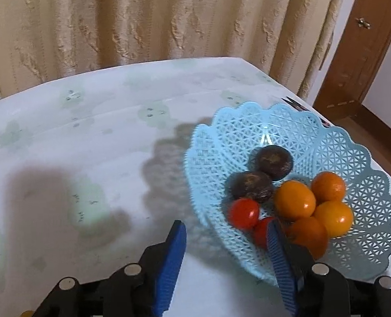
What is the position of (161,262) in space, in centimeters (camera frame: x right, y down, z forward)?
(-1.4, 4.1, 8.3)

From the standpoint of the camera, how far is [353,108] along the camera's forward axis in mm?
1896

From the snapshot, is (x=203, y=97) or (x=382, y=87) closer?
(x=203, y=97)

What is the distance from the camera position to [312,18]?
677 millimetres

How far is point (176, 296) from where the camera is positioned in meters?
0.15

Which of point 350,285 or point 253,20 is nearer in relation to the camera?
point 350,285

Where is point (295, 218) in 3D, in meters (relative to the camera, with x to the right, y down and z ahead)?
(0.088, 0.053, 0.187)

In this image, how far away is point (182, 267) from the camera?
0.565 feet

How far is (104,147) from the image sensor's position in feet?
0.86

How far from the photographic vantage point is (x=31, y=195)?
20.1 cm

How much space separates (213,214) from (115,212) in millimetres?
96

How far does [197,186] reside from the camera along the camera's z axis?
0.573 ft

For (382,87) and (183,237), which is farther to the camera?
(382,87)

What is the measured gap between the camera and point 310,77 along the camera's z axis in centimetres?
88.6

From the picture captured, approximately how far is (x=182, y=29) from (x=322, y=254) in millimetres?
591

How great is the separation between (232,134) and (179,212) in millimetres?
101

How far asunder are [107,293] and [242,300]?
0.425 feet

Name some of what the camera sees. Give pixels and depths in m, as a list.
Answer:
- light blue lattice basket [359, 160]: 0.220 m
- pale patterned cloth [79, 152]: 0.251 m
